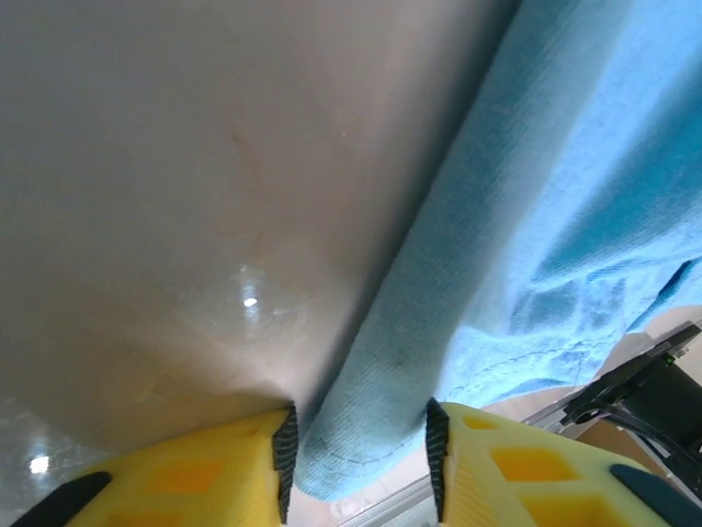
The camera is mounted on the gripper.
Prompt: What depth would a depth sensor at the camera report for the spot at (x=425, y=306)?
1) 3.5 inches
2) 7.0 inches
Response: 1) 3.5 inches

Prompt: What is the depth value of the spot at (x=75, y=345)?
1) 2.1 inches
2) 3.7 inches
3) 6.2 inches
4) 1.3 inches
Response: 1) 2.1 inches

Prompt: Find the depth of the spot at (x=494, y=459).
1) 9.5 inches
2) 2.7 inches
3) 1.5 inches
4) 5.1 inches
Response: 2) 2.7 inches

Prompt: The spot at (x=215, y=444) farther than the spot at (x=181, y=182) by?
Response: 1.0 inches

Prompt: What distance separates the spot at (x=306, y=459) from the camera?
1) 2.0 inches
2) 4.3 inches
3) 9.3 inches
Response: 2) 4.3 inches

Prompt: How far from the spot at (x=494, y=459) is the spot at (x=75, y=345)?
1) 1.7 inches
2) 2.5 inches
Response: 2) 2.5 inches

